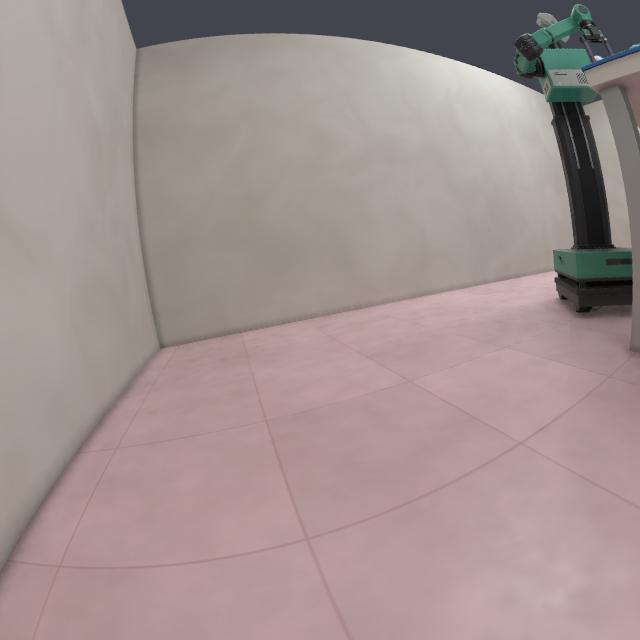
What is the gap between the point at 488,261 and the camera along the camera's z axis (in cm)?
207.0

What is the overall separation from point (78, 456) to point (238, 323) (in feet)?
3.84

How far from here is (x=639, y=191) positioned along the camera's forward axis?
0.44 metres

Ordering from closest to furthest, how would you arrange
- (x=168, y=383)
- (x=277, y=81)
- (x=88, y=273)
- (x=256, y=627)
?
(x=256, y=627), (x=88, y=273), (x=168, y=383), (x=277, y=81)

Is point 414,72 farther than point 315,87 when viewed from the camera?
Yes

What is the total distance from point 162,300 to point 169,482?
1266 mm

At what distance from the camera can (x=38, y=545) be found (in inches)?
9.60

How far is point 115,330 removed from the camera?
0.94 meters

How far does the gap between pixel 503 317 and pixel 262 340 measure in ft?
3.36

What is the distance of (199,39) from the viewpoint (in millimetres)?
1305

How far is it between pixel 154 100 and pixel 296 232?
1.15 metres

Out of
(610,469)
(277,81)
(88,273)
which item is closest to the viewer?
(610,469)

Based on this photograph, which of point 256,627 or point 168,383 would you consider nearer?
point 256,627

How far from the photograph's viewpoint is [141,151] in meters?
1.35

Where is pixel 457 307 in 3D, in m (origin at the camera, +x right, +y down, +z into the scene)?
(0.668, -0.061, 1.450)

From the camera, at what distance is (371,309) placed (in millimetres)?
1751

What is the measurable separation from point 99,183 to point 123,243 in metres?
0.32

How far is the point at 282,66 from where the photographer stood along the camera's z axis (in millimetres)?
1483

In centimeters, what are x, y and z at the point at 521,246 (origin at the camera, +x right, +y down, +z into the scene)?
(162.3, -59.2, 216.6)

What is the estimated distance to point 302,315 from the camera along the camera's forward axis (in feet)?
5.68

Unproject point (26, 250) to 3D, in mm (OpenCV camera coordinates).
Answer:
(-608, -144, 450)

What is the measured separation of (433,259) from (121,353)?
1789 millimetres

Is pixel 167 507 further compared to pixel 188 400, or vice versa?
pixel 188 400
